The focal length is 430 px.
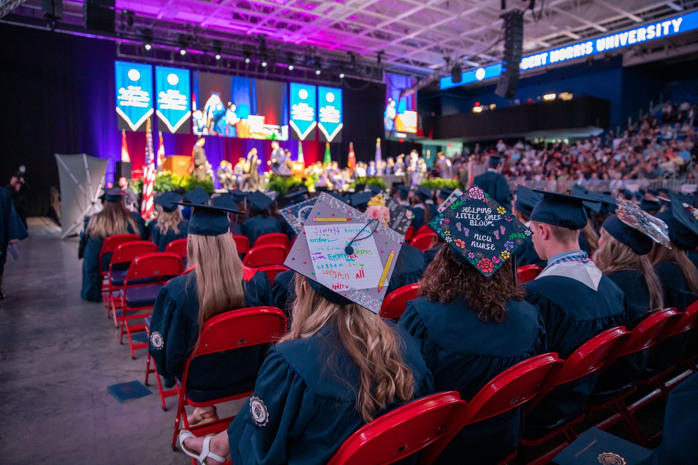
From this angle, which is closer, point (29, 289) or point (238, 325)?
point (238, 325)

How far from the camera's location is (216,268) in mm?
2215

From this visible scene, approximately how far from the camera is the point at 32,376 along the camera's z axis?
3104 millimetres

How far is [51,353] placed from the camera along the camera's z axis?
3518mm

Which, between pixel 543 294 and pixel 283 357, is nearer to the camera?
pixel 283 357

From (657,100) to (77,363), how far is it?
21.7m

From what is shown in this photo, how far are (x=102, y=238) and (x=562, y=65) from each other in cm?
1987

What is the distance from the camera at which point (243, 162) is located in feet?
49.2

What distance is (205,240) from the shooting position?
226 cm

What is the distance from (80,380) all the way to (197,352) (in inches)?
69.9

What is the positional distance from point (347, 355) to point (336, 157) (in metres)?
19.4

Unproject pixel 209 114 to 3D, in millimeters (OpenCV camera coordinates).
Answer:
(-5250, -4453, 16141)

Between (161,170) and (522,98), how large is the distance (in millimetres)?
16832

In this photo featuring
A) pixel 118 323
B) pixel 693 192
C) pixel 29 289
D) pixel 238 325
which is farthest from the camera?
pixel 693 192

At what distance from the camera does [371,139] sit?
2100cm

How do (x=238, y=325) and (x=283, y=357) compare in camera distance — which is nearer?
(x=283, y=357)

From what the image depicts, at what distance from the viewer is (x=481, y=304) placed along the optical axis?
5.00ft

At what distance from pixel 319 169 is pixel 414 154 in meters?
4.41

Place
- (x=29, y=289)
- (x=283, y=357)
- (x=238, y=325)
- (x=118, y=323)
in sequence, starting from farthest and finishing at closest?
(x=29, y=289)
(x=118, y=323)
(x=238, y=325)
(x=283, y=357)

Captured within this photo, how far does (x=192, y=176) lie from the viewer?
11.6 m

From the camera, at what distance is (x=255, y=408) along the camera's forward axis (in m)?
1.14

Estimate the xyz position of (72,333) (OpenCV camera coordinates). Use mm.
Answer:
(-2580, 941, 3988)

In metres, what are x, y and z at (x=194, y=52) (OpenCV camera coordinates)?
(-5.66, -6.62, 15.71)
